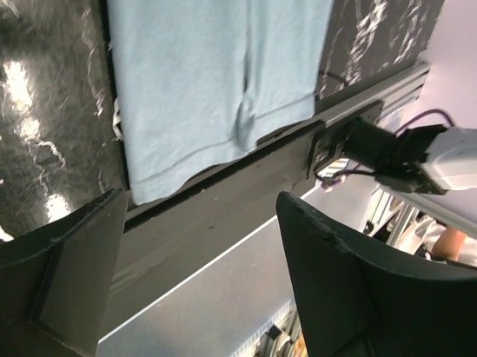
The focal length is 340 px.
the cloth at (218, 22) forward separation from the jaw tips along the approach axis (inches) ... 6
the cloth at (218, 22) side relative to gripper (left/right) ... right
